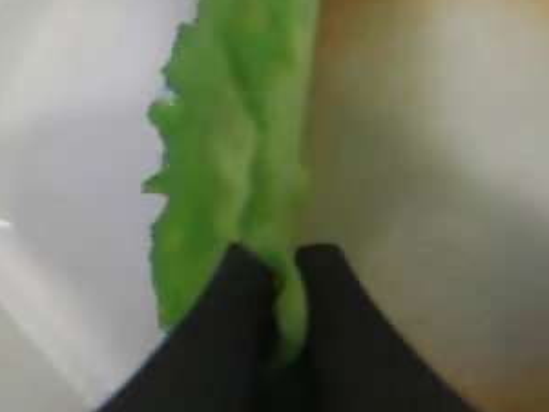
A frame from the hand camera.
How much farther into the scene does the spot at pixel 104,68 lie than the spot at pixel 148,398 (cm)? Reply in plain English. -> My estimate is 12.3 centimetres.
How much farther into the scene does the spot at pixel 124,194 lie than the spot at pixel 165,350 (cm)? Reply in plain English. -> My estimate is 11.5 centimetres.
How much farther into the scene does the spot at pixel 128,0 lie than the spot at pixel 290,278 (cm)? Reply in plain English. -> My estimate is 8.9 centimetres.
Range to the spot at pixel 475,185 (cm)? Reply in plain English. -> That's 14.5 centimetres.
